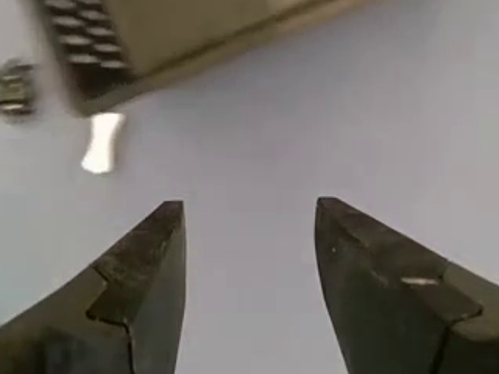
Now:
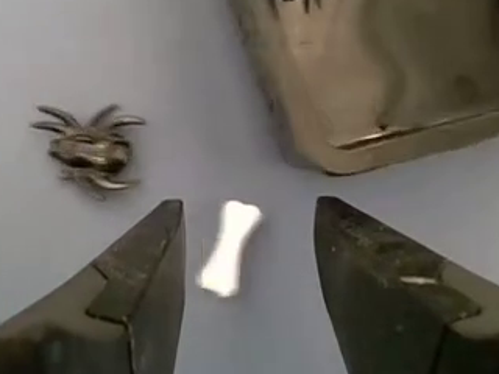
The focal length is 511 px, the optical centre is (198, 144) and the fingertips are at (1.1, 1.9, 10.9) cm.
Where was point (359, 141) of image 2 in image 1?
[165, 62]
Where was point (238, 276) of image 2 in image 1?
[111, 158]
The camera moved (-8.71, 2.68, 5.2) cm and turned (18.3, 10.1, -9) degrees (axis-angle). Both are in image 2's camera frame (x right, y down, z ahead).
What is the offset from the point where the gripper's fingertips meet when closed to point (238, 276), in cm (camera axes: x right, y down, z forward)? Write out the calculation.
In image 1: (111, 158)
Lens distortion: small
Without the rotation = (111, 158) rotated by (-18.3, -10.1, 9) degrees = (-9, 310)
Shift in x = -9 − 238 = -247 px
Pixels from centre = -9 − 198 = -207 px
Depth = (focal length × move right − pixels from centre × move ahead) ÷ shift = (511 × (-8.71) − (-207) × 5.2) ÷ (-247) = (-4450.81 − (-1076.4)) ÷ (-247) = -3374.41 ÷ (-247) = 13.7 cm
Right of the camera = (x − centre x) × depth ÷ focal length = (238 − 198) × 13.7 ÷ 511 = 1.1 cm
Down from the camera = (y − centre y) × depth ÷ focal length = (276 − 144) × 13.7 ÷ 511 = 3.5 cm
From the fingertips = (right, down, depth) − fingertips = (1.1, 3.5, 13.7) − (1.1, 1.9, 10.9) = (0.0, 1.6, 2.8) cm
Between the fingers? no
